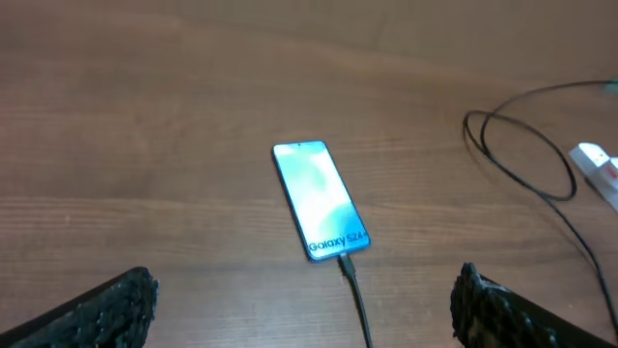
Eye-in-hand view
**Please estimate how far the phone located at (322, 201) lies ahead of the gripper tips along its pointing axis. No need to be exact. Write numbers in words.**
two hundred forty-five millimetres

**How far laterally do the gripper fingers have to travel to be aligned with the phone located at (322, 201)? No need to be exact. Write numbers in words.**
right fourteen millimetres

